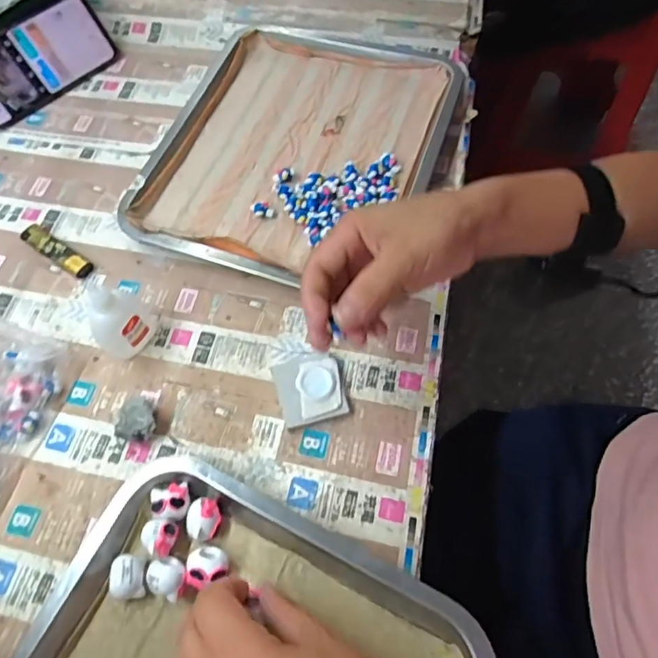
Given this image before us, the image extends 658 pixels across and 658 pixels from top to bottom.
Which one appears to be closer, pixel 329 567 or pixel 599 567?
pixel 329 567

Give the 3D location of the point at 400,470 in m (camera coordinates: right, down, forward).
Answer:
(0.051, 0.100, 0.389)

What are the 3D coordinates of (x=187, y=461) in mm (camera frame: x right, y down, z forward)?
(-99, 91, 372)

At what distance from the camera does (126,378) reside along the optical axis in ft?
1.386

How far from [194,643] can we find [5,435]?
0.717 ft

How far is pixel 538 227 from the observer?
35.9 centimetres

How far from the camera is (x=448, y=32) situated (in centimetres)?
54.9

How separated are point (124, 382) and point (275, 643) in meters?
0.231

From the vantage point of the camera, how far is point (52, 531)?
37.4 cm

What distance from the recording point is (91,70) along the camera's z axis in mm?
569

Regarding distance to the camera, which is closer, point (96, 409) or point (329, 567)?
point (329, 567)

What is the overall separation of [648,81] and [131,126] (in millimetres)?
1128

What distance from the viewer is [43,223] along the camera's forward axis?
0.491m

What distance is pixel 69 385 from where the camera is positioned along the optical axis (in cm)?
41.9

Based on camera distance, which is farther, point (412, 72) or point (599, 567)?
point (412, 72)

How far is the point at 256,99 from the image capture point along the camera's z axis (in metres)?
0.551

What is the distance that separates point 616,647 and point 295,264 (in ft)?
1.215

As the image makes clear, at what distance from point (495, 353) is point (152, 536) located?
93.1 cm

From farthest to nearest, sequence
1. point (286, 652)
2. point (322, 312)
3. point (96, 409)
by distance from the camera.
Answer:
1. point (96, 409)
2. point (322, 312)
3. point (286, 652)

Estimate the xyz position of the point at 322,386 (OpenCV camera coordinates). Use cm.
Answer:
(-0.5, 4.2, 40.2)

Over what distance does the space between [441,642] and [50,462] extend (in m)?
0.295

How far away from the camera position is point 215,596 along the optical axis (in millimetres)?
295

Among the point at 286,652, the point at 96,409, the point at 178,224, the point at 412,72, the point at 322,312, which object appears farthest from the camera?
the point at 412,72
